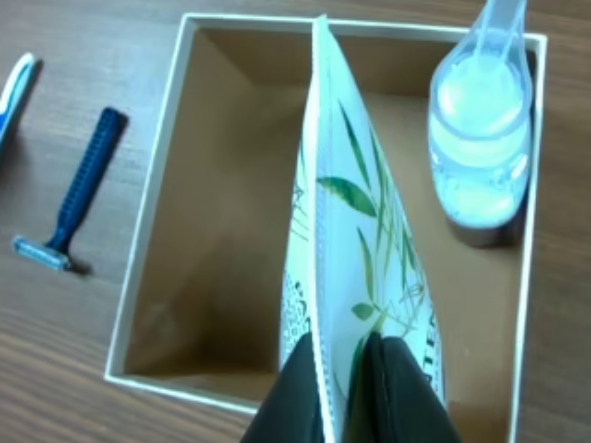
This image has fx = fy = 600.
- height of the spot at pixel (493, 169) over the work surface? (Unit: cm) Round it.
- 14 cm.
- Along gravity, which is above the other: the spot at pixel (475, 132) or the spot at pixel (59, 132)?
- The spot at pixel (475, 132).
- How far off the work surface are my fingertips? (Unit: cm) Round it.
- 27 cm.
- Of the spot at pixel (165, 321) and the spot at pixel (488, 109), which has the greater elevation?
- The spot at pixel (488, 109).
